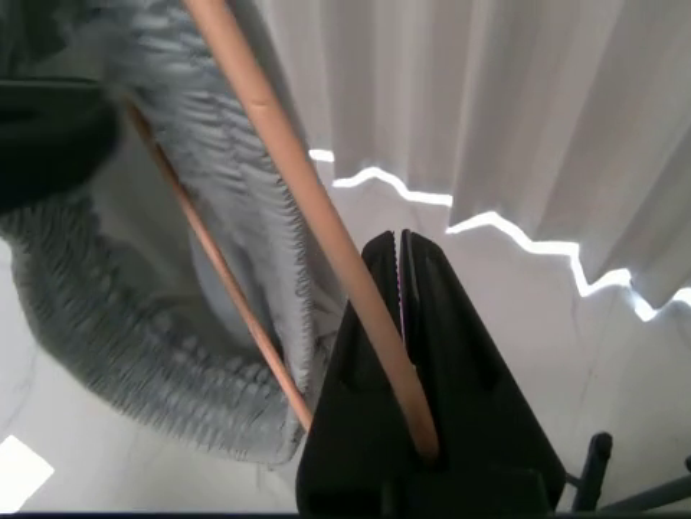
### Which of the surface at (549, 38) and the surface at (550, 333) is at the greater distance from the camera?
the surface at (550, 333)

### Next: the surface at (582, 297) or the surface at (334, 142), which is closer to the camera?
the surface at (582, 297)

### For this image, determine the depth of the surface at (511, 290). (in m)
1.27 m

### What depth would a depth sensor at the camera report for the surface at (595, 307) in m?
1.22 m

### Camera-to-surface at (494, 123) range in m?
1.13 m

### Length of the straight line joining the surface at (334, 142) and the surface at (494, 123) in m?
0.52 m

